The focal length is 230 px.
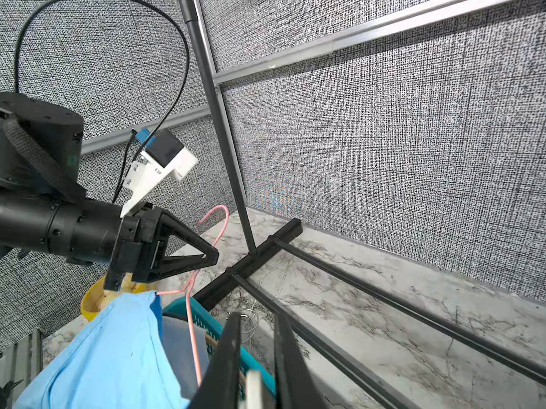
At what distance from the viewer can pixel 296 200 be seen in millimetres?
802

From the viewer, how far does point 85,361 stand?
28.2 cm

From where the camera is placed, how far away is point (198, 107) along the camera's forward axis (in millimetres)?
785

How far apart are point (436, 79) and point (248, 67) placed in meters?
0.461

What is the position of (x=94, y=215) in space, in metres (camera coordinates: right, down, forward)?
(-0.165, 0.009, 0.200)

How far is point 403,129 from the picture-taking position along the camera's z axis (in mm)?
485

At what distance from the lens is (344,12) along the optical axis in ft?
1.533

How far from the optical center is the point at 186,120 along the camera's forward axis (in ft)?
2.490

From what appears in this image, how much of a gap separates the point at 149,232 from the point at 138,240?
0.036ft

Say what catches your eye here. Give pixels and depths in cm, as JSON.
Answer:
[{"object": "white clothespin", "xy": [252, 388], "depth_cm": 6.2}]

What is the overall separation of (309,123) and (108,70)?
57.9 cm

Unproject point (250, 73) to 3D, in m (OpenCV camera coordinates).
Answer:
(-0.066, -0.355, 0.652)

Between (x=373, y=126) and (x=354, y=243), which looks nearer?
(x=373, y=126)

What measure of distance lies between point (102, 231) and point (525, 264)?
2.104ft

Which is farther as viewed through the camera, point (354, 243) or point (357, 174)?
point (354, 243)

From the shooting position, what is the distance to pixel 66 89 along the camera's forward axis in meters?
0.544

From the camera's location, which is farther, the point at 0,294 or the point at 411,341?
the point at 0,294

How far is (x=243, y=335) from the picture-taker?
18.79 inches
